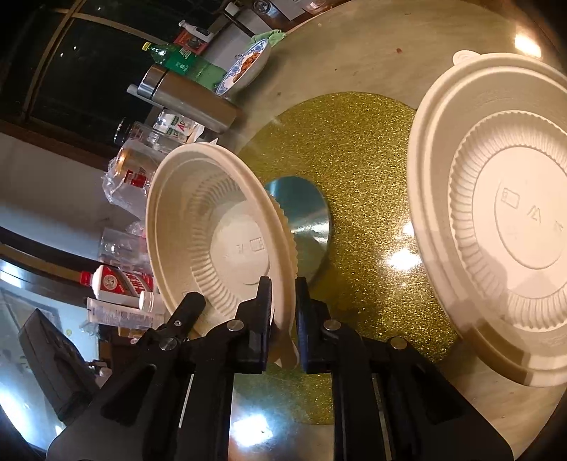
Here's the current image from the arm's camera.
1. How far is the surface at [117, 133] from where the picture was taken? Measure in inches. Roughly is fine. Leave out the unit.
13
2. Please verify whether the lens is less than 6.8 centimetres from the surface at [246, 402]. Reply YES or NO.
NO
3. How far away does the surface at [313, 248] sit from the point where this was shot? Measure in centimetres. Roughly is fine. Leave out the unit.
16
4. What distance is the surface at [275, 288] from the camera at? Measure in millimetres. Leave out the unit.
93
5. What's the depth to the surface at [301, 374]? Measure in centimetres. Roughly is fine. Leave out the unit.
14
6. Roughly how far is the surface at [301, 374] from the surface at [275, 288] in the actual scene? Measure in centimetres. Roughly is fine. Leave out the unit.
10
